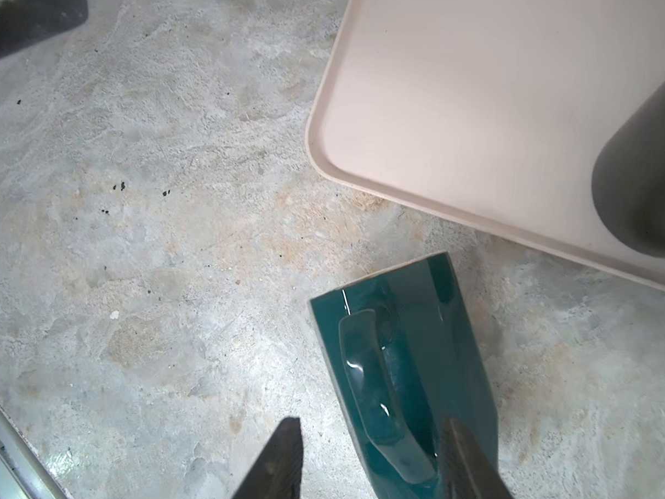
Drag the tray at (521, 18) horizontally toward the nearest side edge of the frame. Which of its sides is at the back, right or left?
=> left
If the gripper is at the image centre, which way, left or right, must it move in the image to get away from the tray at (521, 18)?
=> left
